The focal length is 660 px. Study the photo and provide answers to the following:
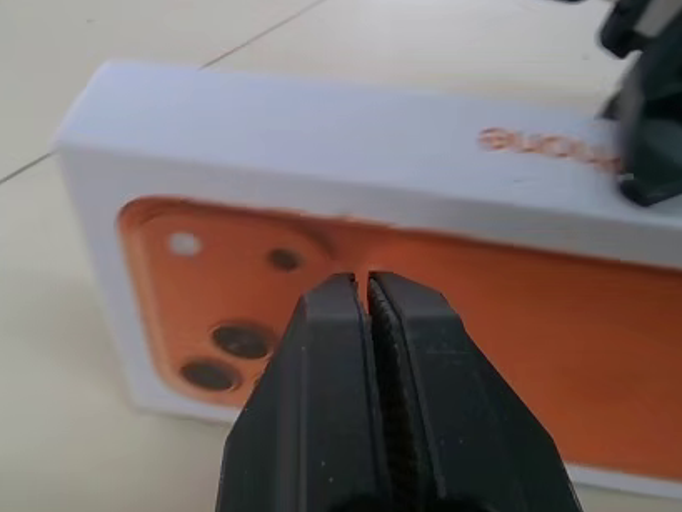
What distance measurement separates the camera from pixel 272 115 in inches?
4.69

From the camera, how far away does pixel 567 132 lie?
12.2cm

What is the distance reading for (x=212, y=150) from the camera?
4.50 inches

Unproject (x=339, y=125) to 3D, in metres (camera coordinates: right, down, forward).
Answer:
(0.000, -0.023, 0.118)

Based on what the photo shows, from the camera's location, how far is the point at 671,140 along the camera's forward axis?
4.44 inches

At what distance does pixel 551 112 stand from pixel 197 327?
0.288 ft

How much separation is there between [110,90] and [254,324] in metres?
0.06

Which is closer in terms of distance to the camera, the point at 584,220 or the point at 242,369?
the point at 584,220

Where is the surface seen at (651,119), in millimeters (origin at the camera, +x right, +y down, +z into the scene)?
(53, -24, 115)

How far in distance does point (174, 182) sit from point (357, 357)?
0.06 meters

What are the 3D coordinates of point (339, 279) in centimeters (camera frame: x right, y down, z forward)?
(0.0, 0.4, 10.6)

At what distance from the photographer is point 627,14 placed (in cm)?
16.8

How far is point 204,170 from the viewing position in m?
0.12

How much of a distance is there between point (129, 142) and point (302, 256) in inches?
1.51

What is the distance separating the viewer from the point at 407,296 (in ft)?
0.32

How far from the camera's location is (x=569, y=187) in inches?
4.47

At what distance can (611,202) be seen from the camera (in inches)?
4.42

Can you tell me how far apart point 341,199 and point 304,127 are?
15mm

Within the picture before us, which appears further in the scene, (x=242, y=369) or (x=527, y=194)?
(x=242, y=369)

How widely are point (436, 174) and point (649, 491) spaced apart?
0.356 feet
